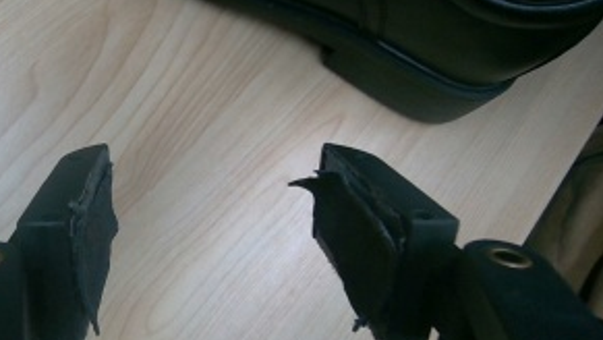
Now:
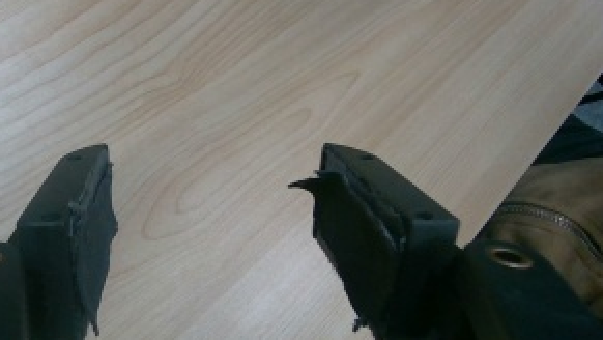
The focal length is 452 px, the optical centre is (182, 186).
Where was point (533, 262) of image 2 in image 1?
on the gripper
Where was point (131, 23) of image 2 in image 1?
[69, 122]
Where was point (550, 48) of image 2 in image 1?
hidden
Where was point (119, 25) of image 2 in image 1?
[56, 128]
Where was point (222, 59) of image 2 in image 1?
[178, 138]
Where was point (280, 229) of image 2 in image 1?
[265, 324]
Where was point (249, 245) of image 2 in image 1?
out of view
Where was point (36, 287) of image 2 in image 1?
on the gripper
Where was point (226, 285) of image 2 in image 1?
out of view
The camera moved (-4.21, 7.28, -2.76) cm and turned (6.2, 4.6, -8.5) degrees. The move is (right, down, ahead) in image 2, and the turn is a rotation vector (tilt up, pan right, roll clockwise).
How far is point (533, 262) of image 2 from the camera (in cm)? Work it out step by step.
Same point in image 1: it moves with the camera, so can't triangulate
Depth by eye: about 7.0 cm
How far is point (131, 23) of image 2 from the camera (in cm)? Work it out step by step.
Same point in image 1: (69, 122)
Lens distortion: small
Without the rotation = (69, 122) rotated by (-6.2, -4.6, 8.5) degrees = (39, 151)
Disparity in y = 151 - 23 = 128 px
Pixels from centre = 151 - 186 = -35 px
Depth = (focal length * move down - pixels from centre * move ahead) / disparity = (452 * 7.28 - (-35) * (-2.76)) / 128 = (3290.56 - 96.6) / 128 = 3193.96 / 128 = 25.0 cm
